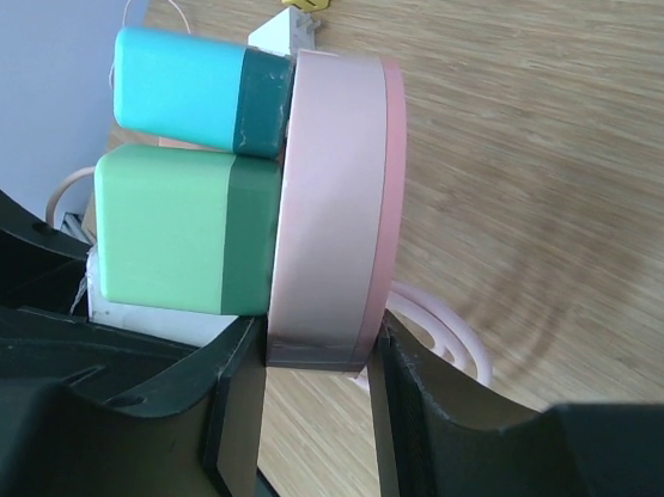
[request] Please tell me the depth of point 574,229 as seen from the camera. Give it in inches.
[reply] 10.2
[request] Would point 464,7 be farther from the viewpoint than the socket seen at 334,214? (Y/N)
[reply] Y
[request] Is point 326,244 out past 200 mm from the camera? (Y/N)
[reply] N
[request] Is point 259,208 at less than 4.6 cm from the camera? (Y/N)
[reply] N
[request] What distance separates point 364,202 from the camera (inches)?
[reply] 4.2
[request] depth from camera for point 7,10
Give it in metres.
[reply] 0.612
